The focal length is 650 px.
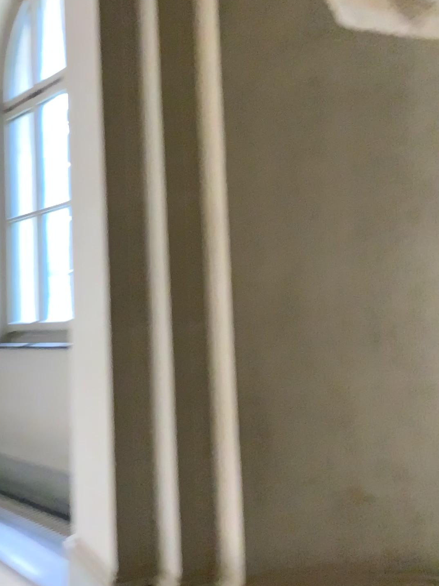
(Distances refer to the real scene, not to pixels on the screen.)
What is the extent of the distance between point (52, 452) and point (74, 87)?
9.40 feet

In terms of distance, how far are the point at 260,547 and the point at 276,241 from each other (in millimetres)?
1098

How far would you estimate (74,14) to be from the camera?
265 cm

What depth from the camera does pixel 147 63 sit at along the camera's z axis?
8.20ft

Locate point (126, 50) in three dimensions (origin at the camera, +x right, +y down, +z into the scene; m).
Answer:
(-0.38, -0.97, 2.58)

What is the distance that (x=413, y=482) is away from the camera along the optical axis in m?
2.43

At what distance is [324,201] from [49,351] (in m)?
2.85

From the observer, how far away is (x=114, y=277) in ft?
8.32

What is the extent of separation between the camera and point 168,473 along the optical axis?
2.47m

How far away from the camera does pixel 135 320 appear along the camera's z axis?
8.35 ft

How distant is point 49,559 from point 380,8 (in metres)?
3.09

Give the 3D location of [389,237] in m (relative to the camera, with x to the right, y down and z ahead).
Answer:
(0.63, -0.21, 2.46)

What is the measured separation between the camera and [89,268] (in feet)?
8.40

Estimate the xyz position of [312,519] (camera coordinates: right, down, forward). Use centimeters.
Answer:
(34, 82, 242)

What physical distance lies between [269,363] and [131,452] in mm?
643

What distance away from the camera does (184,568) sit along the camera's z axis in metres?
2.43

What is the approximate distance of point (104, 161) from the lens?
8.39ft

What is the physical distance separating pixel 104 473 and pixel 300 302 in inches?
38.8
